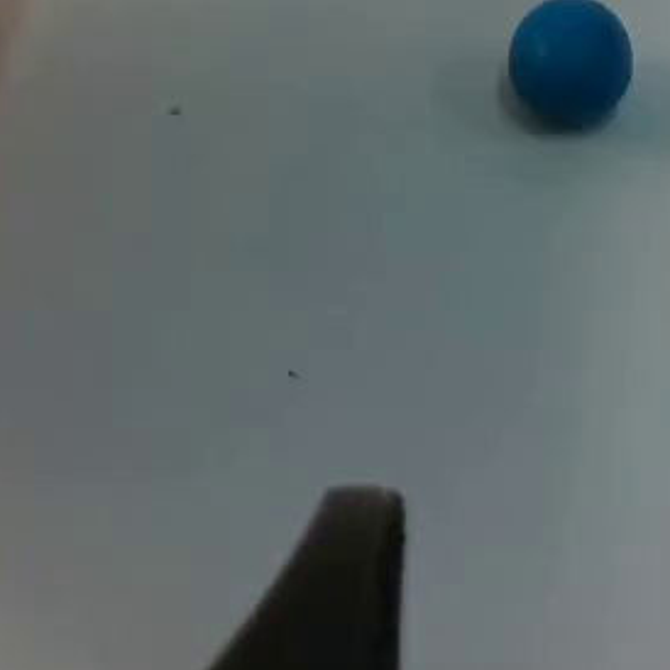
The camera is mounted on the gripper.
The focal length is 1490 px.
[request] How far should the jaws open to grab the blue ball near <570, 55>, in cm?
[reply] 4.2 centimetres
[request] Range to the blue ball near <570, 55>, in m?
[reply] 0.491 metres
